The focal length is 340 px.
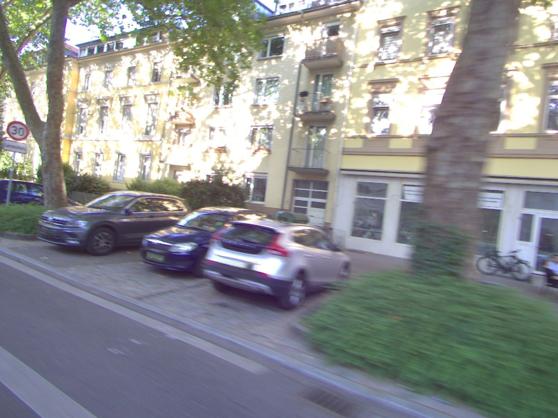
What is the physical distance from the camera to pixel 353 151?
1754cm

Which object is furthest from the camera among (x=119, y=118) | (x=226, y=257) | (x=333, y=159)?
(x=119, y=118)

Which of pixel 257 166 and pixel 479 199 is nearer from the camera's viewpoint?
pixel 479 199

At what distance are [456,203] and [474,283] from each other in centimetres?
119

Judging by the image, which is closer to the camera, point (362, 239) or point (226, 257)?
point (226, 257)

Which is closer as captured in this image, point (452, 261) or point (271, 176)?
point (452, 261)

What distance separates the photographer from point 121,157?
94.1 ft

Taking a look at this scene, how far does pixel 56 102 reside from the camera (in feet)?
36.6

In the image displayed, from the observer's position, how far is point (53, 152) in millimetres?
11421

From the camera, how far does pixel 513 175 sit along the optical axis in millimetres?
13835

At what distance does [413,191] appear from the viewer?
15.9 meters

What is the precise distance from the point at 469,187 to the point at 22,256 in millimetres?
8986

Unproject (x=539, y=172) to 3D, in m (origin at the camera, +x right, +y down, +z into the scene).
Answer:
(10.26, -1.38, 13.42)

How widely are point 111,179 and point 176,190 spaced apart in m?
13.1

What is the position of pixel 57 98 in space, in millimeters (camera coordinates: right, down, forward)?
(-7013, -3368, 11114)

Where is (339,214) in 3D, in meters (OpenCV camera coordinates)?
(3.14, 0.25, 17.74)

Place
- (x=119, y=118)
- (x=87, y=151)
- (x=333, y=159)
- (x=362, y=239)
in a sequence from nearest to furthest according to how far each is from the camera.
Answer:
(x=362, y=239)
(x=333, y=159)
(x=119, y=118)
(x=87, y=151)

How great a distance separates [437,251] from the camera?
5.16 meters

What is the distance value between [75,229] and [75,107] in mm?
29084

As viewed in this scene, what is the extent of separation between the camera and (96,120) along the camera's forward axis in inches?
1185

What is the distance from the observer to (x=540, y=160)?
13431 millimetres

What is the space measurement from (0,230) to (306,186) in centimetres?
1347

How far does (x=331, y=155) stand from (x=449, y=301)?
14.4 meters
